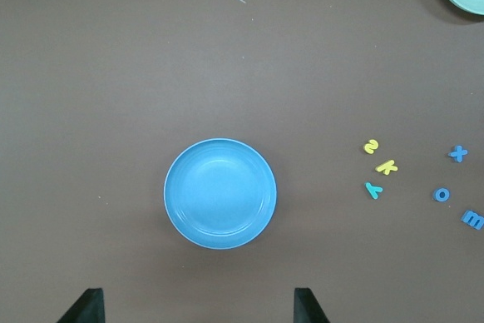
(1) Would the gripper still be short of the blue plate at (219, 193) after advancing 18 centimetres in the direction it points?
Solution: yes
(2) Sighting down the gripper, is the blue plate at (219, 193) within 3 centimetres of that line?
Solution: yes
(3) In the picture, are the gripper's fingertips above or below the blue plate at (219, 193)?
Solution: below
